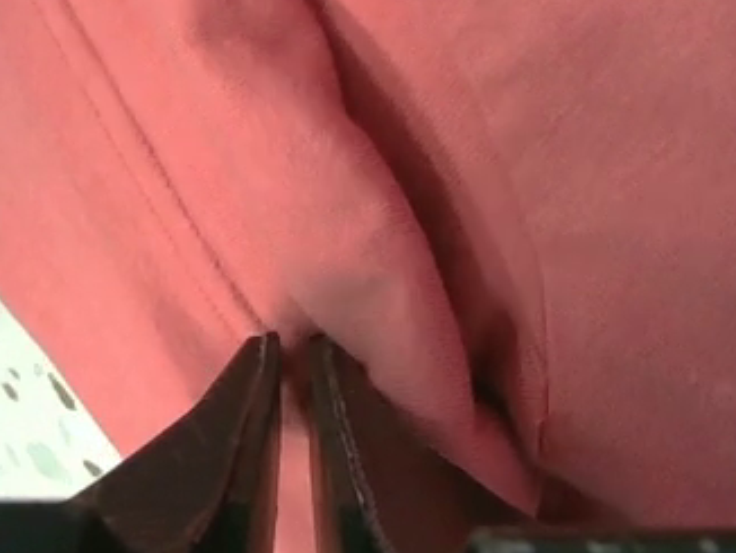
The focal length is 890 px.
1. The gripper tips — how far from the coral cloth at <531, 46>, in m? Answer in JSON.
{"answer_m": 0.070}
